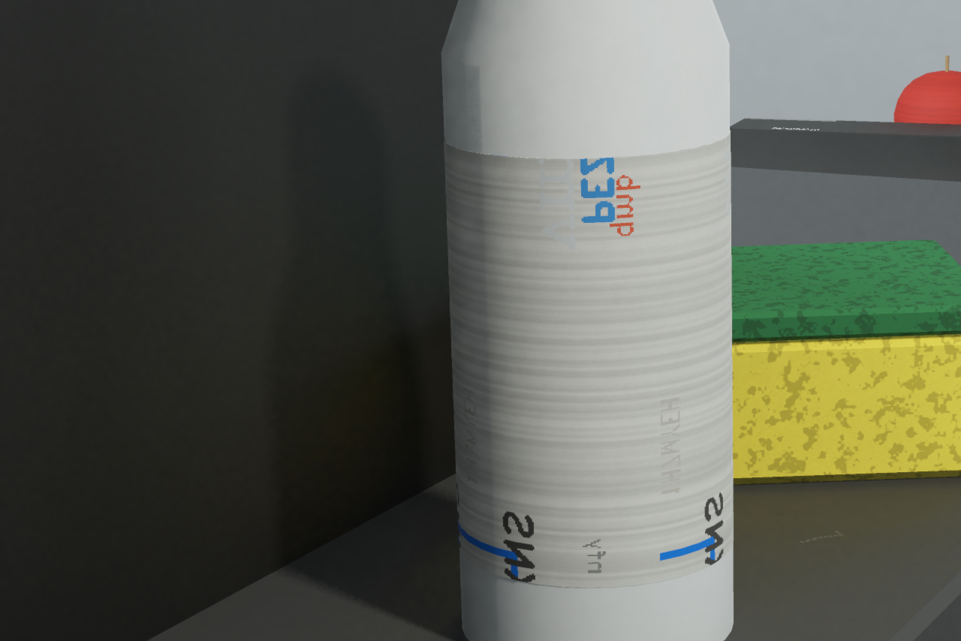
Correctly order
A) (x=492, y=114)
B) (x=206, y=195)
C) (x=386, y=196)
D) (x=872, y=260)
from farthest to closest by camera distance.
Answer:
(x=872, y=260)
(x=386, y=196)
(x=206, y=195)
(x=492, y=114)

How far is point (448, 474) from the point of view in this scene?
1.633ft

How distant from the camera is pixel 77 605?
0.396m

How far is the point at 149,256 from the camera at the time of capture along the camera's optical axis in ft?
1.323

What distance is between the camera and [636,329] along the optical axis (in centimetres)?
37.9

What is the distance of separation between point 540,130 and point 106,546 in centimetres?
10.3

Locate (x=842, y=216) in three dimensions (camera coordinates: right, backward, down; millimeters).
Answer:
(113, -745, -33)

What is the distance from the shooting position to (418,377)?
1.586 feet

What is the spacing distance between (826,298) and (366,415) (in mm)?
98

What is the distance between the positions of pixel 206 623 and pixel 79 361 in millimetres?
58

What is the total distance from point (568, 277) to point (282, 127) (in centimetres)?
8.1

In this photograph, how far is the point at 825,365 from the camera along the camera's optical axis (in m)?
0.479

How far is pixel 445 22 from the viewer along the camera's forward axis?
0.479 m

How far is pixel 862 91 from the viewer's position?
3887mm

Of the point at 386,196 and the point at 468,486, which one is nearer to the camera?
the point at 468,486

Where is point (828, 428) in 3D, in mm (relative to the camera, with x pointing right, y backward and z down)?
(70, -482, 22)

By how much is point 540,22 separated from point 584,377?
0.057m

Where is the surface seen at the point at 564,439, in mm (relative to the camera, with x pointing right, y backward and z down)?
(13, -383, 19)

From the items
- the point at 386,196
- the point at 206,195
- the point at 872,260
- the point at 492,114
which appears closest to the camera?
the point at 492,114

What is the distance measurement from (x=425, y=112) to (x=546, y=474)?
0.115 meters

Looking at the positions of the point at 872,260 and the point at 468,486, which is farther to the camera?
the point at 872,260

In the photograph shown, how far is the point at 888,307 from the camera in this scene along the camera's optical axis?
0.477m

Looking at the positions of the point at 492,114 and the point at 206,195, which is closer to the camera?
the point at 492,114
